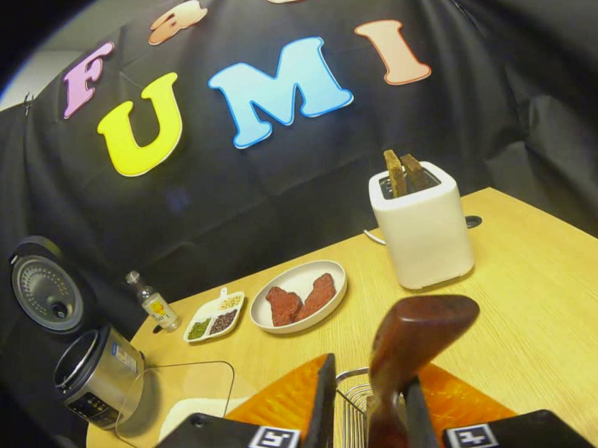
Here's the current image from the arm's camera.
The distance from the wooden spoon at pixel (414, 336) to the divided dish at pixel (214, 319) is 0.576 metres.
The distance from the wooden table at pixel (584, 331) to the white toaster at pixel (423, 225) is 0.253 metres.
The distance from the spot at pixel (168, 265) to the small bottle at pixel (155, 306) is 0.254 metres.
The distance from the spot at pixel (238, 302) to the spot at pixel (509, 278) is 0.536 metres.
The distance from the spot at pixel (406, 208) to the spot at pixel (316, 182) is 0.497 metres.
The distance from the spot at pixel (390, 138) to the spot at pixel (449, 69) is 0.362 metres.
